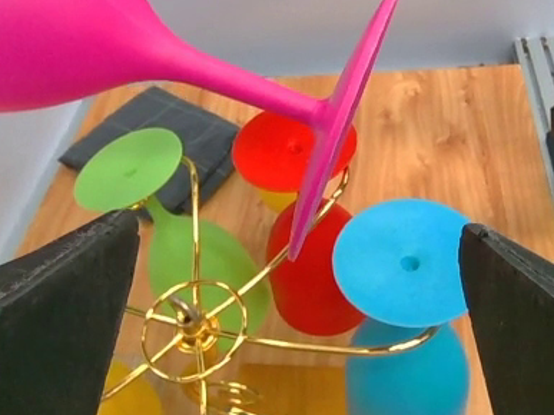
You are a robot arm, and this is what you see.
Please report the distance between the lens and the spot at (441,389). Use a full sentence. The spot at (441,389) is at a depth of 32.3 cm.
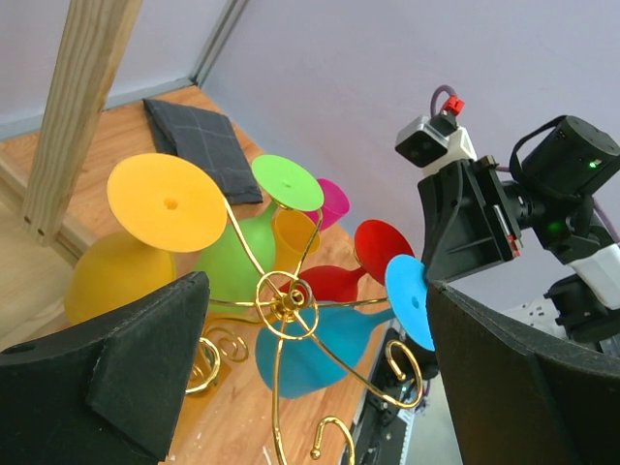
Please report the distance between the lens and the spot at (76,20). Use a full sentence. The spot at (76,20) is at a depth of 30.6 cm.
